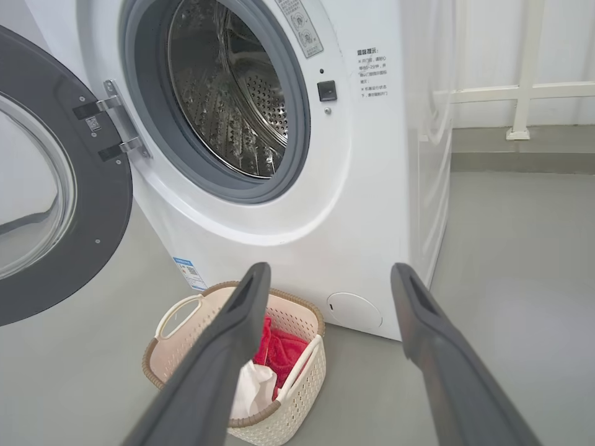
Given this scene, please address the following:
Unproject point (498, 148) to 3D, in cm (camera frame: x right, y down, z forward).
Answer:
(69.0, -25.8, 101.5)

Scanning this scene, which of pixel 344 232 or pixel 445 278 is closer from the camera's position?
pixel 344 232

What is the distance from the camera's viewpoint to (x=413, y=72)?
1.092ft

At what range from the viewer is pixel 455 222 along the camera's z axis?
0.85 meters

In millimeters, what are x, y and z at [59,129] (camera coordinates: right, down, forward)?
(-372, -145, 505)

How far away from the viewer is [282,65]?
377 mm

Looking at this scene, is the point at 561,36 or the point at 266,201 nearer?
the point at 266,201

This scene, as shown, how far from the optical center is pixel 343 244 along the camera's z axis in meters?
0.47

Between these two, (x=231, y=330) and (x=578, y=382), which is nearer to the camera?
(x=231, y=330)

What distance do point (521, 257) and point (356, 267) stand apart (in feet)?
1.59

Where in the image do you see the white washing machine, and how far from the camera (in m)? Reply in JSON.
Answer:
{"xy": [359, 186], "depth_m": 0.399}

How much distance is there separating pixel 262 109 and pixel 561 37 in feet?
3.13

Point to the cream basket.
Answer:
(185, 347)

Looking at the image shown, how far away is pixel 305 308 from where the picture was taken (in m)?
0.53

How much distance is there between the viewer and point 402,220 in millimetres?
396

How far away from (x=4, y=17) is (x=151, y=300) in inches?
26.42

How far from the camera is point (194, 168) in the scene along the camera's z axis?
1.916ft

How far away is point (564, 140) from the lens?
0.96 metres

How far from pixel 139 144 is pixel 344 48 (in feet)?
1.43
